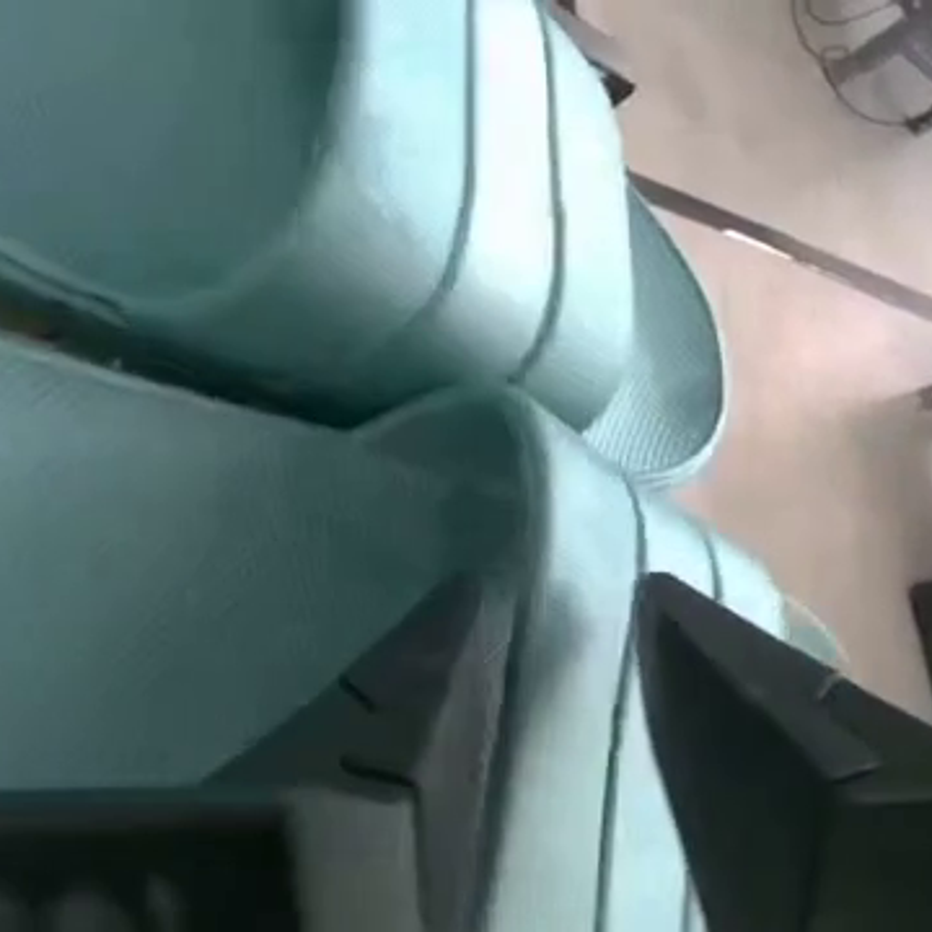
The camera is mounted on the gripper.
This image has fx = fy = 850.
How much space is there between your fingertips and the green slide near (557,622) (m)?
0.007 m.
